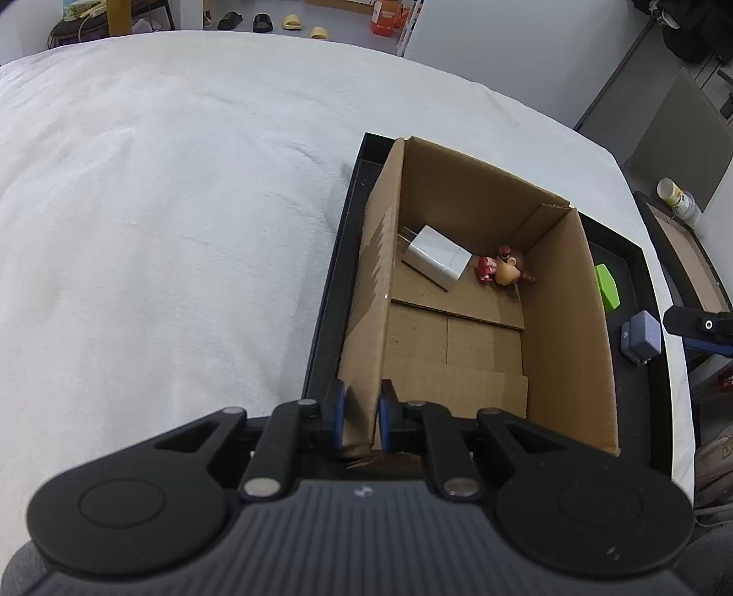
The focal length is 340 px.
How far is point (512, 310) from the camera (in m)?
0.277
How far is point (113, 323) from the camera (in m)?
0.211
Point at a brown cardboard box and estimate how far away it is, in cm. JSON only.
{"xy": [467, 348], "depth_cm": 25.5}
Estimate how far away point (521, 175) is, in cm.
41.4
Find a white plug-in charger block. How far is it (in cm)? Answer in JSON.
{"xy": [431, 253], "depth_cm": 25.8}
